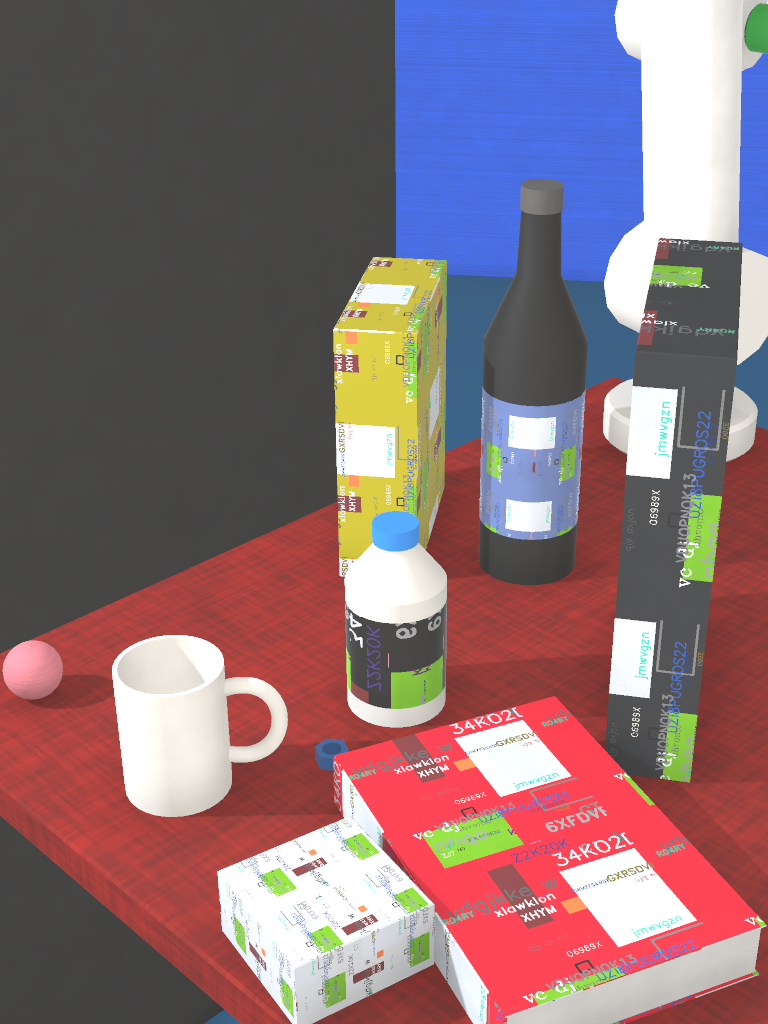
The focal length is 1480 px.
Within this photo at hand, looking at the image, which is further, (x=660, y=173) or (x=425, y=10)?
(x=425, y=10)

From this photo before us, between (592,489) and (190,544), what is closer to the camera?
(592,489)

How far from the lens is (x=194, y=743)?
87.7 centimetres

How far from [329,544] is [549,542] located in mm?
185

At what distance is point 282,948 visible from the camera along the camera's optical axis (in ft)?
2.429

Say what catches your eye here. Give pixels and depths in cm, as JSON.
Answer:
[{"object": "book", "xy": [547, 871], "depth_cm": 80.1}, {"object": "box", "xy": [390, 399], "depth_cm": 106.9}]

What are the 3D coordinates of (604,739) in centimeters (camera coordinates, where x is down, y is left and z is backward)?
(14.8, -14.3, -96.2)

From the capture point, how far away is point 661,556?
852mm

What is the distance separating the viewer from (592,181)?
14.024ft

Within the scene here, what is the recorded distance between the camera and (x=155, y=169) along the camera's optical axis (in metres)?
1.407

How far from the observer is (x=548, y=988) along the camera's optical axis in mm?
727

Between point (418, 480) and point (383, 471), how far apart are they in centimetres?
2.8

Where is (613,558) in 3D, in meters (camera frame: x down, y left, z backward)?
(0.037, -0.182, -1.169)

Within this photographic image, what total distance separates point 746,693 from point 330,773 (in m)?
0.293

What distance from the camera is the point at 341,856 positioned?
2.625 feet

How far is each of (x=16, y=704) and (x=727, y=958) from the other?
498 mm

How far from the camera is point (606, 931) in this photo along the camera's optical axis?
0.761 metres

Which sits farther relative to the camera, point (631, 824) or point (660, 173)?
point (660, 173)
